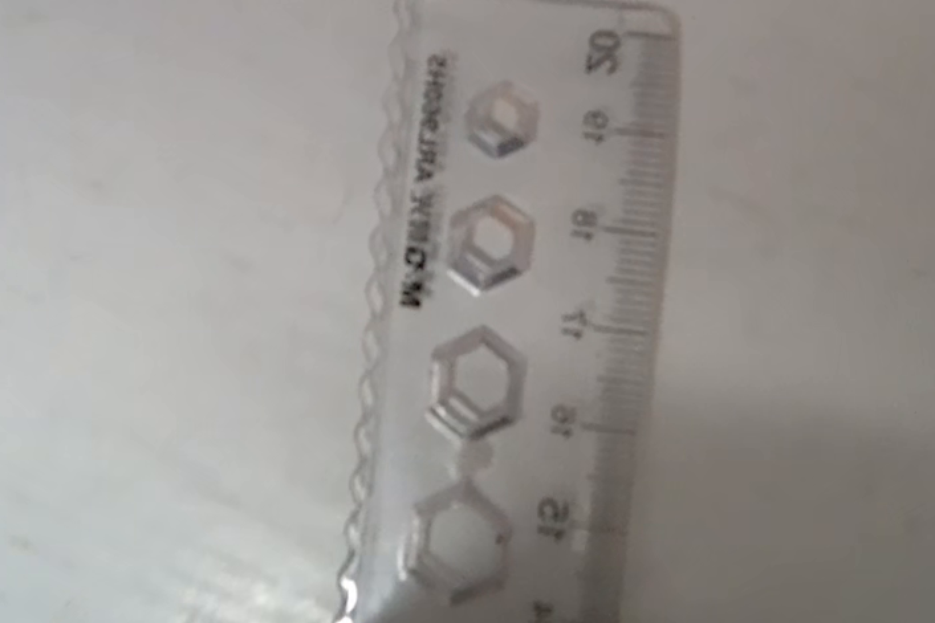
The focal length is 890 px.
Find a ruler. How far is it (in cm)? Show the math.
Location: (531, 113)
Edges: (355, 501), (625, 528)
Size in the image = √((625 − 355)² + (528 − 501)²) = 271 px
Actual size ≈ 2.7 cm
Depth = focal length × actual size ÷ size in the image = 890 × 2.7 ÷ 271 = 8.9 cm
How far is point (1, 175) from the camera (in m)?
0.097
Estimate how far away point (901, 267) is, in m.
0.087
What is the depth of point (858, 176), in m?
0.087
